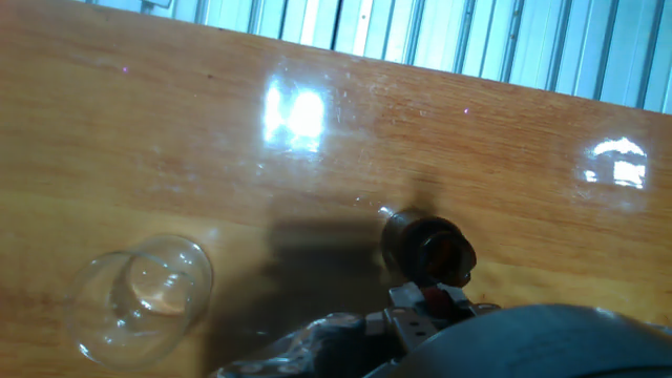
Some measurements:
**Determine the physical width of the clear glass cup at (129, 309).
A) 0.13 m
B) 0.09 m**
A

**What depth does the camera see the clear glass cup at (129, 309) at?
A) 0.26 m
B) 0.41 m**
B

